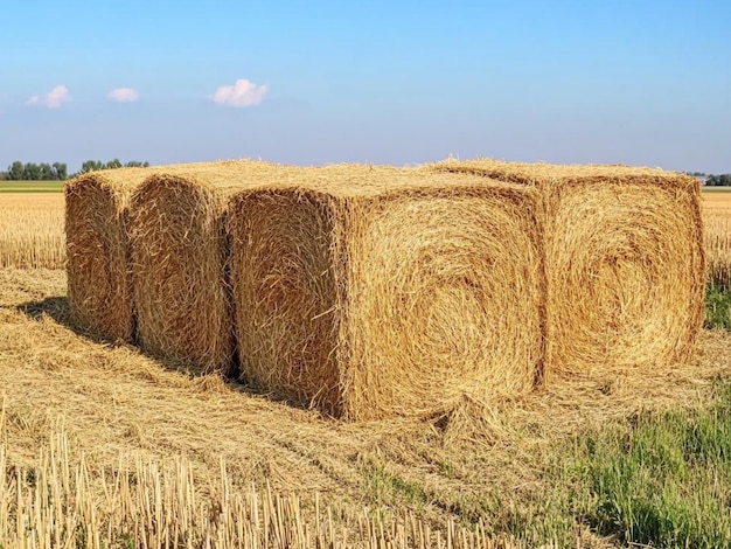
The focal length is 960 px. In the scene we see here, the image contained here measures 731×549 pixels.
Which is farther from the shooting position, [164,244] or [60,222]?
[60,222]

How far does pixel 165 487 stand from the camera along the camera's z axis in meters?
4.88

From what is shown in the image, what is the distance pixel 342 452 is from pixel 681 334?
15.6ft

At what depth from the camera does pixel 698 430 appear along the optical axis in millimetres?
6633

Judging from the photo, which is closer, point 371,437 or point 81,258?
point 371,437

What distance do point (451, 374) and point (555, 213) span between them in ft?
5.99

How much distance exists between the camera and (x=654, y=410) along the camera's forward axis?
7.57 meters

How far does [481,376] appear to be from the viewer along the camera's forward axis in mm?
8172

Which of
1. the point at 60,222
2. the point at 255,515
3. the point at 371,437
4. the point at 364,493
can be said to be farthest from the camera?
the point at 60,222

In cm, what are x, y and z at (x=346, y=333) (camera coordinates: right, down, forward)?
(-15, 46, 742)

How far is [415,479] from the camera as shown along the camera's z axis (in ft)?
19.6

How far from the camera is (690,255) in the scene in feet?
32.3

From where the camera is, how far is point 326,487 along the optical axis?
5.91 metres

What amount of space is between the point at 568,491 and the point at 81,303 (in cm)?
759

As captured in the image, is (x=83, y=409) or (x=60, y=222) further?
(x=60, y=222)

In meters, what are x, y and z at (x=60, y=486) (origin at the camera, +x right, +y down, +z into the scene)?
(-1.69, 1.17, 5.29)

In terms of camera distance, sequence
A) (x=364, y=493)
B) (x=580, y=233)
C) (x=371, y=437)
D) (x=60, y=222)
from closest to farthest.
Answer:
(x=364, y=493) < (x=371, y=437) < (x=580, y=233) < (x=60, y=222)

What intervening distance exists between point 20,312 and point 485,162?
20.8 ft

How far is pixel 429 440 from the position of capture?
686 cm

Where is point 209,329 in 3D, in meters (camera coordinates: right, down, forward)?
(-1.48, 0.52, 9.05)

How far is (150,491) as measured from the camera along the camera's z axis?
518cm

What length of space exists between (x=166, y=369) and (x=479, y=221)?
3402mm

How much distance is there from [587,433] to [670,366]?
316 centimetres
